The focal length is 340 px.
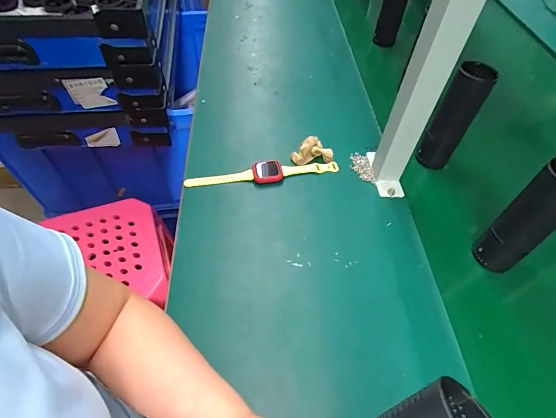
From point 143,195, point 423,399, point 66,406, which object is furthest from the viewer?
point 143,195

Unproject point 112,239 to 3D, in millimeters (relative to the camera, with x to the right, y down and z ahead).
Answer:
(-376, 69, 770)

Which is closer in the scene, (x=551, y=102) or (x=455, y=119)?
(x=455, y=119)

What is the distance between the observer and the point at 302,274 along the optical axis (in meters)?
0.45

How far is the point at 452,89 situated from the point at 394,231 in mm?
230

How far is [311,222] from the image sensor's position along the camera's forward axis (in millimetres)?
488

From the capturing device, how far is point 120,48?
49.8cm

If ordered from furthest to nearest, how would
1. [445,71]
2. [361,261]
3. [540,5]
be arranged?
1. [540,5]
2. [361,261]
3. [445,71]

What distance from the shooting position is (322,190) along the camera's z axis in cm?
52.0

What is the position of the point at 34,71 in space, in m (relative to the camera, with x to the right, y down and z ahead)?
(-0.371, -0.209, 0.518)

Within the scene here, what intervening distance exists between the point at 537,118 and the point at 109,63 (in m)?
1.25

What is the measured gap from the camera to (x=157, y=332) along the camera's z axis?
0.34 m

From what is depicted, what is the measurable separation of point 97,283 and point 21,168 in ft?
1.93

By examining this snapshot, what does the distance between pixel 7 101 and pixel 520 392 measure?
2.913ft

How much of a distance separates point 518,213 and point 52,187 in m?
0.92

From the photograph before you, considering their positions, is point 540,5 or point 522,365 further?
point 540,5

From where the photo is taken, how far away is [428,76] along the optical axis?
1.310ft

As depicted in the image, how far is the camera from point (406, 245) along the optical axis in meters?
0.48

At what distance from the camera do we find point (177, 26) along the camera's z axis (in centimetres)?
104.2

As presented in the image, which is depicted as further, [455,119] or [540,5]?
[540,5]

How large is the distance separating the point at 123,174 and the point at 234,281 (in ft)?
1.72

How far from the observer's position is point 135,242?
2.513 ft

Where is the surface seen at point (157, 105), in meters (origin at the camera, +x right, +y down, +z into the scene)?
(-0.203, -0.174, 0.571)
